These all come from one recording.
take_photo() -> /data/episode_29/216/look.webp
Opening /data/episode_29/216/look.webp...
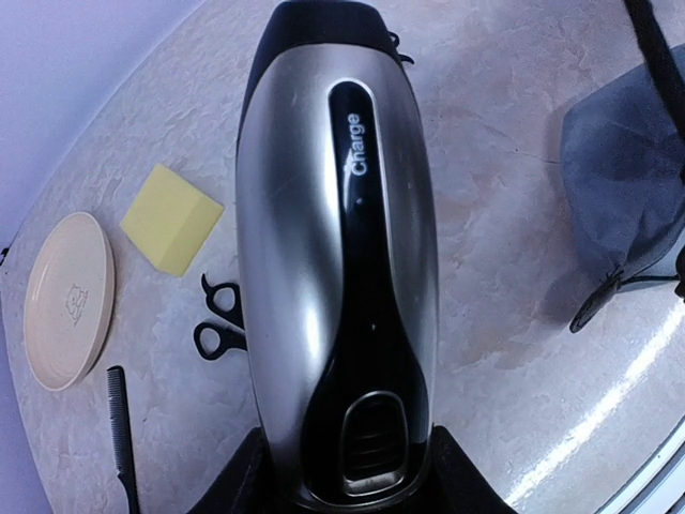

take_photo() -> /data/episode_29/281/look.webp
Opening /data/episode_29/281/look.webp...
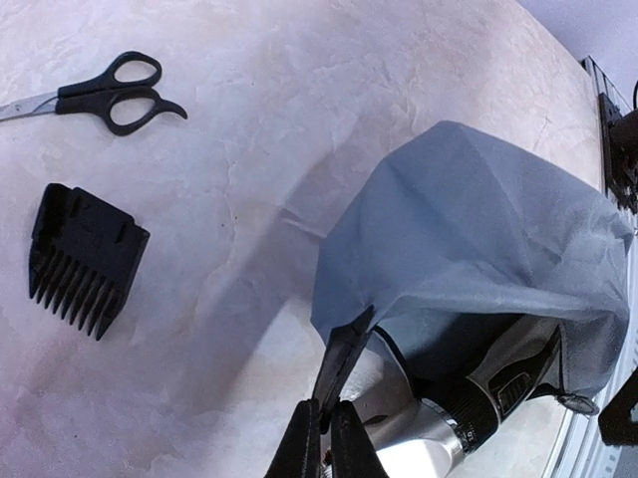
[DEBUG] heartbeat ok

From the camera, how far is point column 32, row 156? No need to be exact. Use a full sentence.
The camera is separated from point column 32, row 156 by 132 millimetres.
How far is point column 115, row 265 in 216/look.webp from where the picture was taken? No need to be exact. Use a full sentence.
Point column 115, row 265 in 216/look.webp is at a depth of 341 millimetres.
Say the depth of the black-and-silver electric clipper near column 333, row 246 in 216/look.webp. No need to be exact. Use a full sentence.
The black-and-silver electric clipper near column 333, row 246 in 216/look.webp lies at roughly 58 millimetres from the camera.
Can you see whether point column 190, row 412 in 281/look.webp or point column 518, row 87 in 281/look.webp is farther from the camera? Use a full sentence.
Of point column 190, row 412 in 281/look.webp and point column 518, row 87 in 281/look.webp, the more distant from the viewpoint is point column 518, row 87 in 281/look.webp.
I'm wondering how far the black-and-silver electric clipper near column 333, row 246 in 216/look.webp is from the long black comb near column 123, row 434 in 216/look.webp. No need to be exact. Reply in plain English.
Straight-line distance, the long black comb near column 123, row 434 in 216/look.webp to the black-and-silver electric clipper near column 333, row 246 in 216/look.webp: 339 millimetres.
